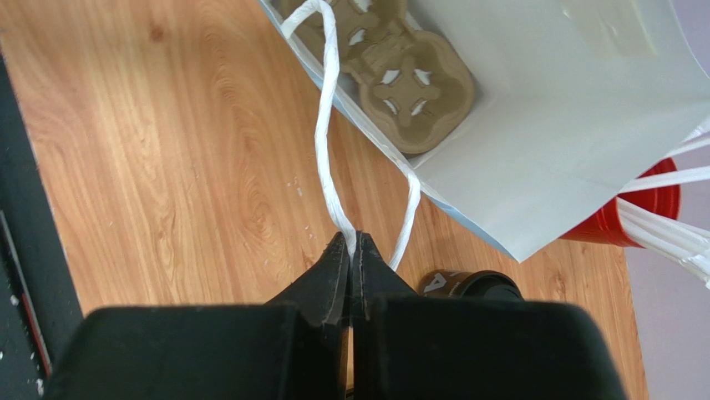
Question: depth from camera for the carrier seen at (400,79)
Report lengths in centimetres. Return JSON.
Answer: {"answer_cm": 36.7}

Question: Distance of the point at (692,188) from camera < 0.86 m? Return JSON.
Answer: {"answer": true}

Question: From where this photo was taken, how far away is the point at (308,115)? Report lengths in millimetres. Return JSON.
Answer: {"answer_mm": 380}

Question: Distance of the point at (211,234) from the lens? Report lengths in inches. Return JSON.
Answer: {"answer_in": 13.6}

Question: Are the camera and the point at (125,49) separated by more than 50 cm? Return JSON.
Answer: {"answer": false}

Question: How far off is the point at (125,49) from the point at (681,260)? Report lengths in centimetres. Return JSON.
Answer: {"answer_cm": 53.0}

